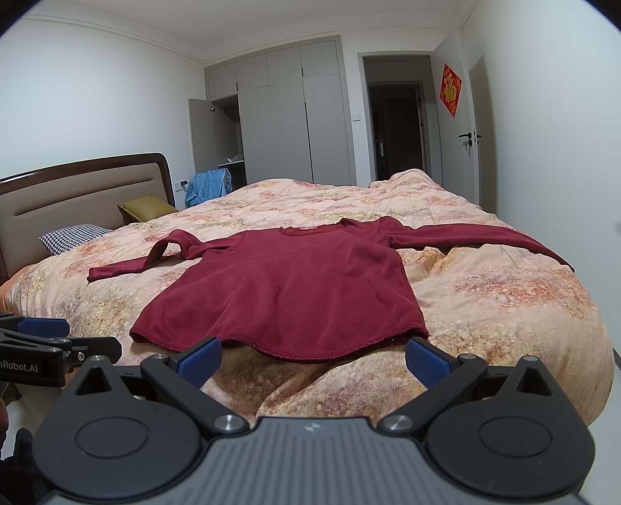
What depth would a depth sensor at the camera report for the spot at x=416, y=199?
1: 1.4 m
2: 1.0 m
2
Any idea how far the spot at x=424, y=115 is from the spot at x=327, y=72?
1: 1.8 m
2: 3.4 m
1
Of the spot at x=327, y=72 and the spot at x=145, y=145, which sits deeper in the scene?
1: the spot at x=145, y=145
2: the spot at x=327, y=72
2
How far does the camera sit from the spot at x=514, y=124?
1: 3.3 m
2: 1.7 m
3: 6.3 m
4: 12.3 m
2
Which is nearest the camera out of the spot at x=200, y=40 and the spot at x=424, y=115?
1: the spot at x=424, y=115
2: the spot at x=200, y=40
2
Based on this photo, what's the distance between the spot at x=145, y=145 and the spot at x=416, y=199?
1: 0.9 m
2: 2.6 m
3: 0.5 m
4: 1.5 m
2
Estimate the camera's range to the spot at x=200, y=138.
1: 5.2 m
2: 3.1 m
2
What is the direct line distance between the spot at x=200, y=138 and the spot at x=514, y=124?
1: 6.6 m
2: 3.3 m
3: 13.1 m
2
